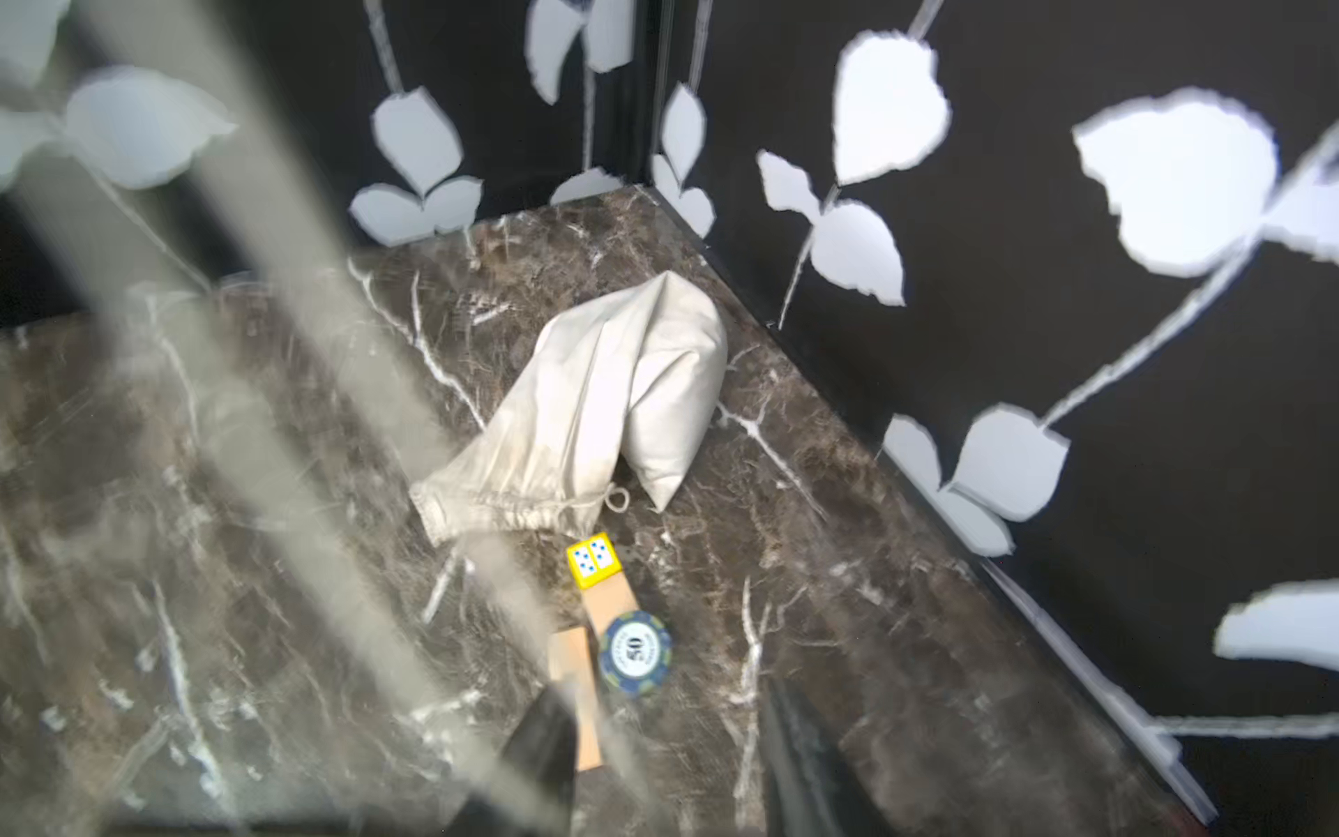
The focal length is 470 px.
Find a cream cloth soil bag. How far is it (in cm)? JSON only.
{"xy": [616, 388], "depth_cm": 32.8}
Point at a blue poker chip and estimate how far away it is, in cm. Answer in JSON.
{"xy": [634, 643], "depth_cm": 26.4}
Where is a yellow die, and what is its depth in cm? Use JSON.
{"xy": [593, 559], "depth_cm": 32.2}
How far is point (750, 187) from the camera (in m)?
0.49
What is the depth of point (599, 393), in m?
0.33
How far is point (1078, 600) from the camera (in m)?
0.36
